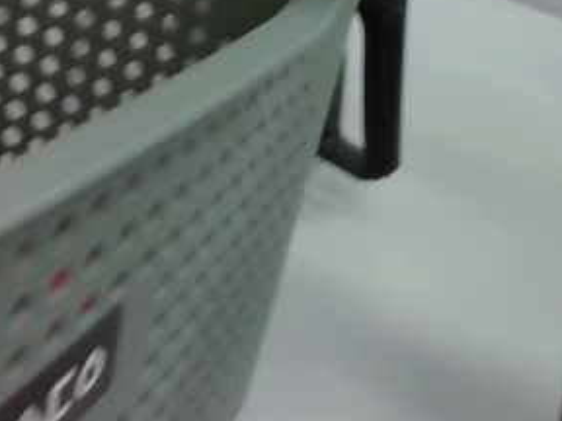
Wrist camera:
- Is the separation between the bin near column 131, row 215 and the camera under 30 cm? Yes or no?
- Yes.
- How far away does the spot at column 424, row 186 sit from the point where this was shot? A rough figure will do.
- Looks like 55 cm.
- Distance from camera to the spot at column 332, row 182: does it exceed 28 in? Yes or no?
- No.
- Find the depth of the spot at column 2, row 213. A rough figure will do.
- The depth is 16 cm.
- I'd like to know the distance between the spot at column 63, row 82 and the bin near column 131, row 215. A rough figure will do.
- The distance is about 19 cm.
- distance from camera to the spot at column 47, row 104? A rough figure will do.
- 40 cm from the camera.
